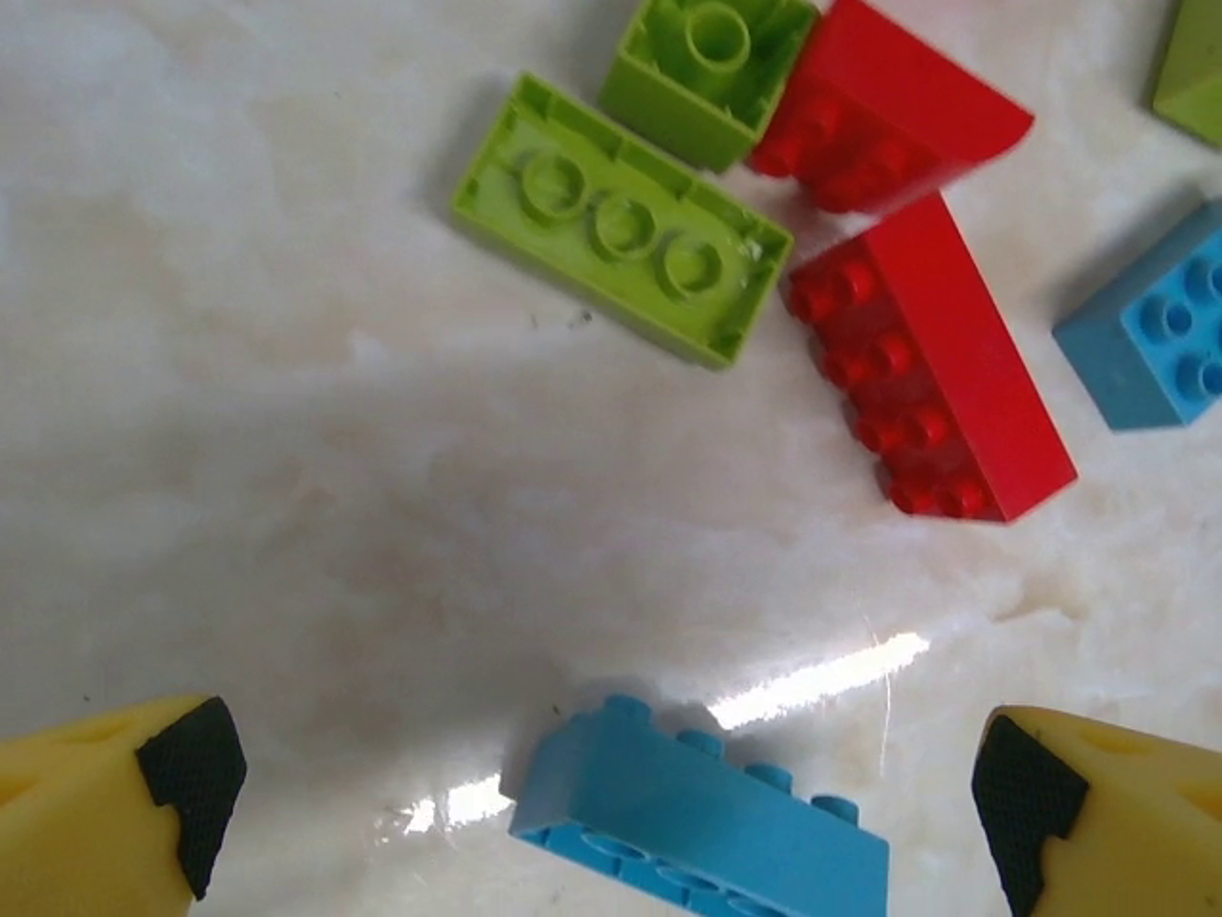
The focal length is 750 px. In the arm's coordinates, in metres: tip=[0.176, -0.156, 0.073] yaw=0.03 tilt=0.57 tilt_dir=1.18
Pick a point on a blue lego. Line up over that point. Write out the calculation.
Blue lego: at (646, 807)
Spot straight below the gripper: (526, 650)
Offset right in the image ~ 0.015 m
Offset up in the image ~ -0.021 m
Image right, in the arm's axes = (cos(yaw), sin(yaw)) = (cos(0.03), sin(0.03)) = (1.000, 0.030)
Image up, in the arm's axes = (-sin(yaw), cos(yaw)) = (-0.030, 1.000)
Move = offset right * image right + offset up * image up = 0.015 * (1.000, 0.030) + (-0.021) * (-0.030, 1.000) = (0.016, -0.021) m
Goal = tip + move = (0.176, -0.156) + (0.016, -0.021) = (0.192, -0.177) m
Distance to move = sqrt(0.016**2 + (-0.021)**2) = 0.026 m
Already lined up (within 0.02 m)? 0.026 >= 0.02, so no
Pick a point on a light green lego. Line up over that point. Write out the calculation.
Light green lego: at (562, 186)
Spot straight below the gripper: (526, 650)
Offset right in the image ~ 0.005 m
Offset up in the image ~ 0.093 m
Image right, in the arm's axes = (cos(yaw), sin(yaw)) = (cos(0.03), sin(0.03)) = (1.000, 0.030)
Image up, in the arm's axes = (-sin(yaw), cos(yaw)) = (-0.030, 1.000)
Move = offset right * image right + offset up * image up = 0.005 * (1.000, 0.030) + 0.093 * (-0.030, 1.000) = (0.002, 0.093) m
Goal = tip + move = (0.176, -0.156) + (0.002, 0.093) = (0.178, -0.063) m
Distance to move = sqrt(0.002**2 + 0.093**2) = 0.093 m
Already lined up (within 0.02 m)? 0.093 >= 0.02, so no
